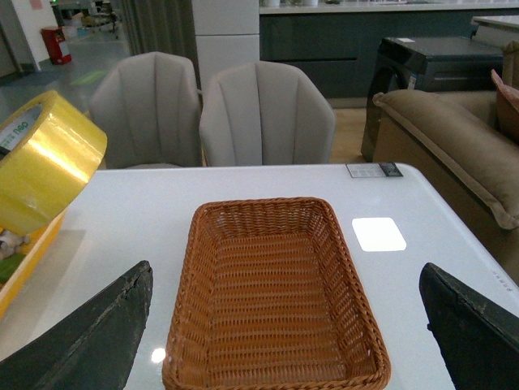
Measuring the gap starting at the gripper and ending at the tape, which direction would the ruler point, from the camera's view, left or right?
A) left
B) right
A
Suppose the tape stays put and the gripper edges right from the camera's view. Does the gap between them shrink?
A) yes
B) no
B
